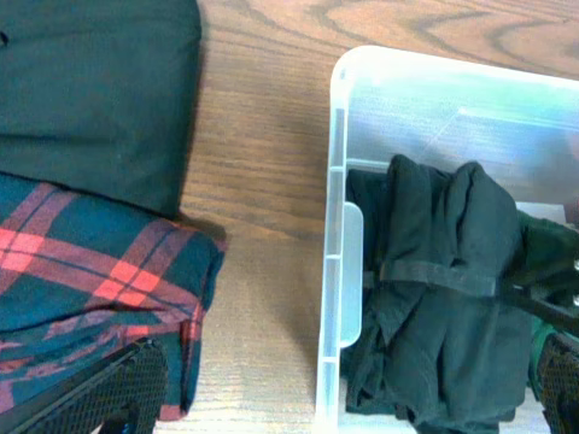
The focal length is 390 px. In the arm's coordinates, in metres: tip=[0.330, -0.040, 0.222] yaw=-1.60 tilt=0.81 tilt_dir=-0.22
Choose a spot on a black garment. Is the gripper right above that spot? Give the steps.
Black garment: pixel (77, 70)
Going straight down, the gripper lands at: (284, 352)
Gap right in the picture ≈ -0.172 m
Gap up in the picture ≈ 0.202 m
Picture right, in the arm's axes = (cos(yaw), sin(yaw)) = (cos(-1.60), sin(-1.60)) = (-0.029, -1.000)
Picture up, in the arm's axes = (-sin(yaw), cos(yaw)) = (1.000, -0.029)
Move = gap right × picture right + gap up × picture up = -0.172 × (-0.029, -1.000) + 0.202 × (1.000, -0.029) = (0.207, 0.166) m
Goal = tip + move = (0.330, -0.040) + (0.207, 0.166) = (0.537, 0.126) m
Length of the move = √(0.207² + 0.166²) = 0.265 m
Lined up (within 0.02 m)? 0.265 ≥ 0.02, so no
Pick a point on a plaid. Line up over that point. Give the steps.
Plaid: pixel (85, 276)
Going straight down, the gripper lands at: (284, 352)
Gap right in the picture ≈ -0.135 m
Gap up in the picture ≈ 0.045 m
Picture right, in the arm's axes = (cos(yaw), sin(yaw)) = (cos(-1.60), sin(-1.60)) = (-0.029, -1.000)
Picture up, in the arm's axes = (-sin(yaw), cos(yaw)) = (1.000, -0.029)
Move = gap right × picture right + gap up × picture up = -0.135 × (-0.029, -1.000) + 0.045 × (1.000, -0.029) = (0.049, 0.134) m
Goal = tip + move = (0.330, -0.040) + (0.049, 0.134) = (0.379, 0.094) m
Length of the move = √(0.049² + 0.134²) = 0.143 m
Lined up to begin with (within 0.02 m)? 0.143 ≥ 0.02, so no
